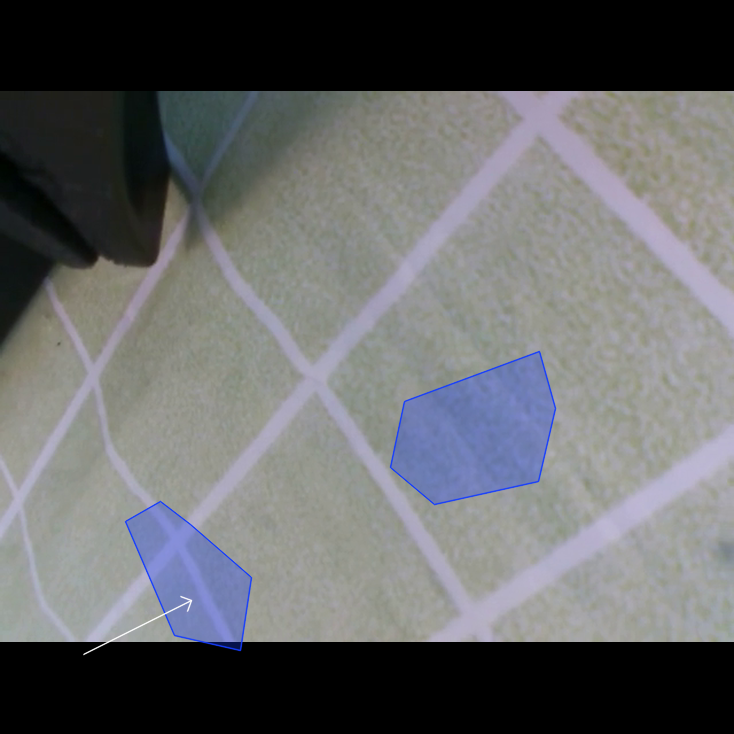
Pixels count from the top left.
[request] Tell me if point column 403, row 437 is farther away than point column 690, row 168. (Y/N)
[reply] Y
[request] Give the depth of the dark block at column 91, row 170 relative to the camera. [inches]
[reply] 3.3 inches
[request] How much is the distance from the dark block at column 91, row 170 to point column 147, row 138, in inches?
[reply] 0.8 inches
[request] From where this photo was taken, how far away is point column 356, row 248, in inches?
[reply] 3.9 inches
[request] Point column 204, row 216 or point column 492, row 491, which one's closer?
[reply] Point column 492, row 491
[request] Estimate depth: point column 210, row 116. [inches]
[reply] 4.5 inches
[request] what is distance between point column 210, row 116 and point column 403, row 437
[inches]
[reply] 2.4 inches
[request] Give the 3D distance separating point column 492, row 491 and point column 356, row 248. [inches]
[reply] 1.5 inches
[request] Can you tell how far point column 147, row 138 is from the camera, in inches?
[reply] 4.0 inches
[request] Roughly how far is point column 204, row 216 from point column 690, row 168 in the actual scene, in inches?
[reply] 3.0 inches
